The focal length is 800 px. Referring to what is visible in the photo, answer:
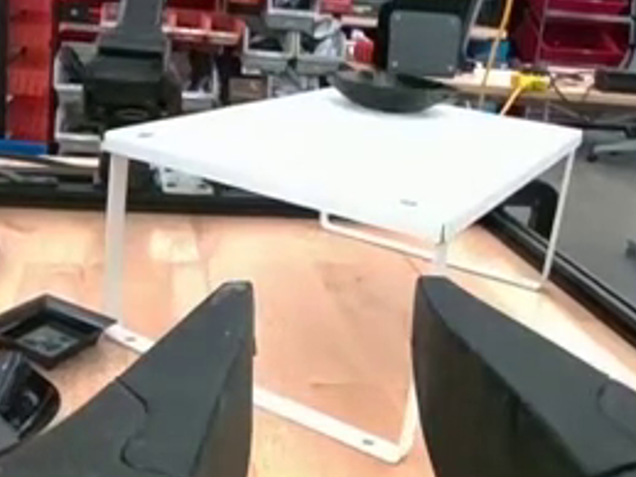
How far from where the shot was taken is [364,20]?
2.389m

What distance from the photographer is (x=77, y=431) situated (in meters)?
0.066

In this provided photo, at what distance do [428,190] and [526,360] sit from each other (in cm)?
35.1

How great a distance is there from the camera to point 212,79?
7.502ft

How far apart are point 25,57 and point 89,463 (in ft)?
8.690

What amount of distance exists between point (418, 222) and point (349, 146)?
128mm

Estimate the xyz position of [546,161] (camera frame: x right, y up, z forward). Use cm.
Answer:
(15.1, 5.3, 54.4)

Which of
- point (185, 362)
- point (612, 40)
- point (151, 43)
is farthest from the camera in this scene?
point (612, 40)

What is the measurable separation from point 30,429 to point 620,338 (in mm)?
430

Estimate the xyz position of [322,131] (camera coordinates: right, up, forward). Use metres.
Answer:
(0.002, 0.073, 0.535)

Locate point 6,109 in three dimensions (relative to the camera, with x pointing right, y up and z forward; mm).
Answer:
(-1024, 421, 2494)

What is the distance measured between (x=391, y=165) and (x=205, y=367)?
399 mm

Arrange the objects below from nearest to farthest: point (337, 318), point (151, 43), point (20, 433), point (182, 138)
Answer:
point (20, 433) < point (182, 138) < point (337, 318) < point (151, 43)

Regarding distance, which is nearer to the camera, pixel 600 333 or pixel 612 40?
pixel 600 333

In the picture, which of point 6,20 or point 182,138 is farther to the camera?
point 6,20

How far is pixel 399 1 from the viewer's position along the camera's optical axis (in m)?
2.332

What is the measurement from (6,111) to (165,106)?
1.990 metres

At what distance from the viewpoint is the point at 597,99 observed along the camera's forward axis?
94.46 inches

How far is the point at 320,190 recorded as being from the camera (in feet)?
1.352

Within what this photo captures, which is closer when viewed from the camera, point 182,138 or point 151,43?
point 182,138

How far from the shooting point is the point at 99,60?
2.317ft

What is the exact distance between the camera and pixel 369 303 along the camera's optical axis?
62.2 cm

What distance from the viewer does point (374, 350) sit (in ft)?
1.798
